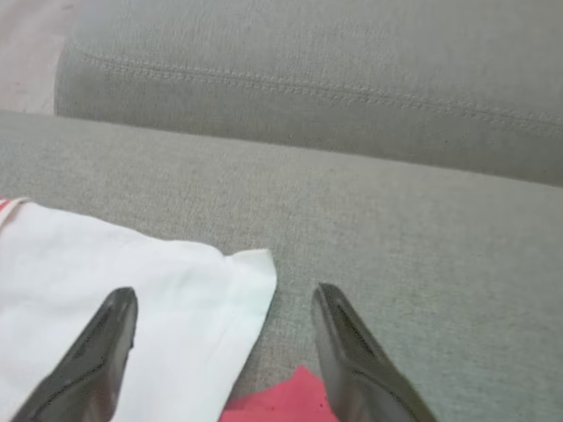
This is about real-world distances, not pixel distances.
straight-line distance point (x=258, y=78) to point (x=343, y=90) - 6.8 cm
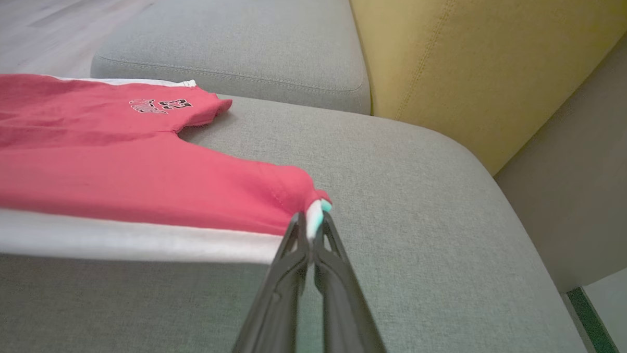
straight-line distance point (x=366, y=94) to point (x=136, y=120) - 41.7 cm
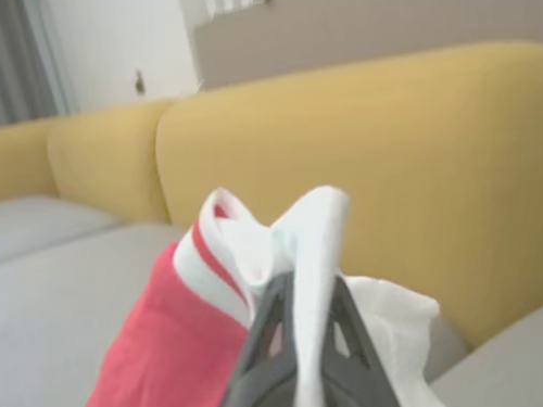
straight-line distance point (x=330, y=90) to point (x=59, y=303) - 60.9 cm
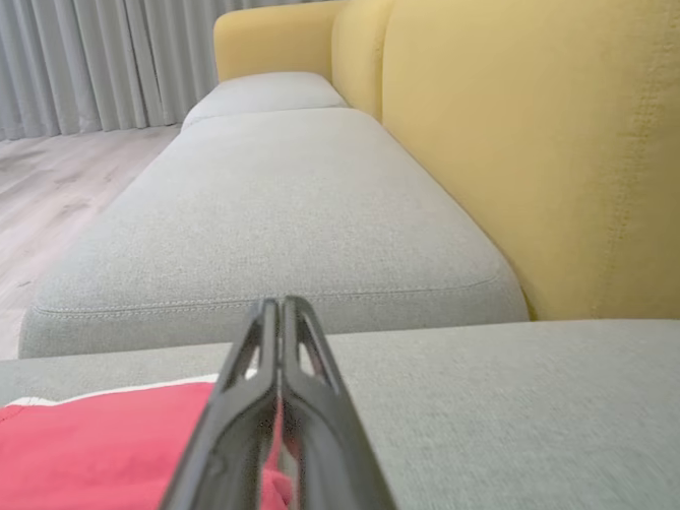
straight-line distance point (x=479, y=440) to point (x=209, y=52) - 346.5 cm
